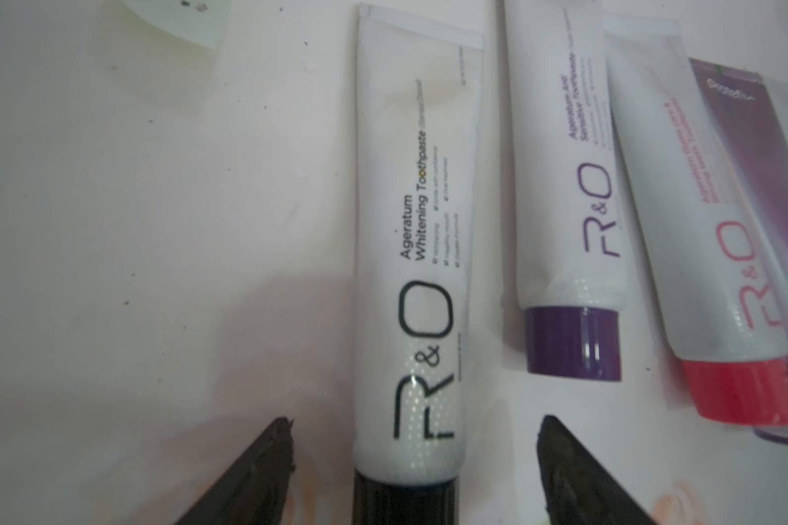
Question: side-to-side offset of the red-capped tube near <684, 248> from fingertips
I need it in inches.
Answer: Something like 3.8 inches to the right.

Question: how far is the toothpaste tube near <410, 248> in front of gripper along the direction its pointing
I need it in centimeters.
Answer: 2.0 centimeters from the fingertips.

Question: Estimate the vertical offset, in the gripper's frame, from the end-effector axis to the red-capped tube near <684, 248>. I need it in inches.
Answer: The gripper's vertical error to the red-capped tube near <684, 248>, expressed in its own frame, is 1.3 inches up.

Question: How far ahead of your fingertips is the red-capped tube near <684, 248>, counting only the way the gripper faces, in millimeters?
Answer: 48 millimeters.

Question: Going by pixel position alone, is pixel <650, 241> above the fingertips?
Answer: Yes.

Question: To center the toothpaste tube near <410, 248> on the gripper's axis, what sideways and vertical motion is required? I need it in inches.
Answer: It's 0.1 inches to the left and 1.9 inches up in the gripper's frame.

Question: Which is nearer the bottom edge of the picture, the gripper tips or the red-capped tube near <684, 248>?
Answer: The gripper tips are nearer the bottom of the picture than the red-capped tube near <684, 248>.

